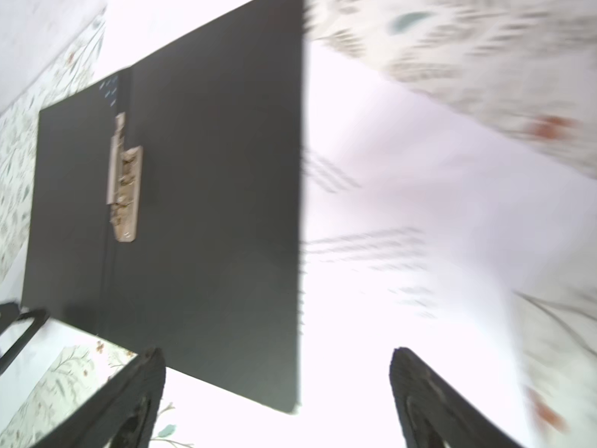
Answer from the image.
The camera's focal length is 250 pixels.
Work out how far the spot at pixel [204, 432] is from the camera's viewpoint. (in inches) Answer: 8.1 inches
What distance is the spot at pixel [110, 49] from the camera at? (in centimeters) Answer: 32.0 centimeters
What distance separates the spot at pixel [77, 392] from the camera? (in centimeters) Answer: 28.8 centimeters
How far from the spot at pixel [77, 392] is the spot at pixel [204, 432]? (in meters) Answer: 0.209 meters
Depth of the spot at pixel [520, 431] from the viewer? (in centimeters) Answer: 12.9 centimeters
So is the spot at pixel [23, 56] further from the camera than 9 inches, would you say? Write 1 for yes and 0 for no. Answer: 1
